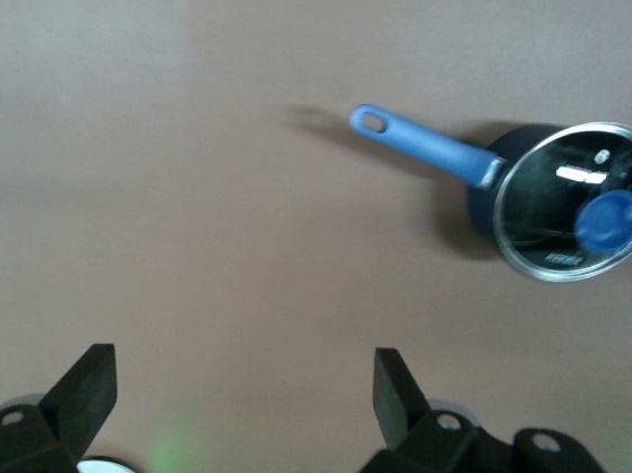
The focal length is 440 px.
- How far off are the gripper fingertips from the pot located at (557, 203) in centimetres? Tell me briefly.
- The pot located at (557, 203) lies roughly 41.8cm from the fingertips.
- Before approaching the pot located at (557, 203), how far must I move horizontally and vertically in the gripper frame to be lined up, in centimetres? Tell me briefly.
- The gripper should go 30.1cm right and 4.1cm up.
